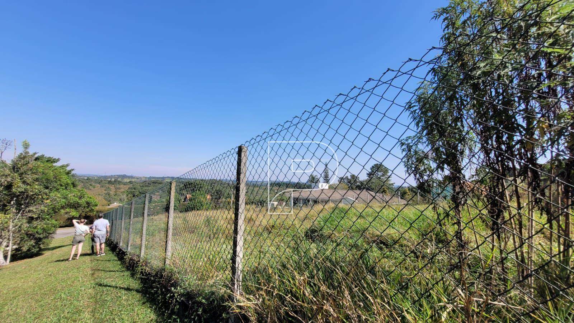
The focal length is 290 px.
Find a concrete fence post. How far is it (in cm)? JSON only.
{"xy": [238, 222], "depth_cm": 378.1}
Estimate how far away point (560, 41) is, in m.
2.491
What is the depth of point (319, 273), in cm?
321.5
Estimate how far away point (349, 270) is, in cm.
300.6
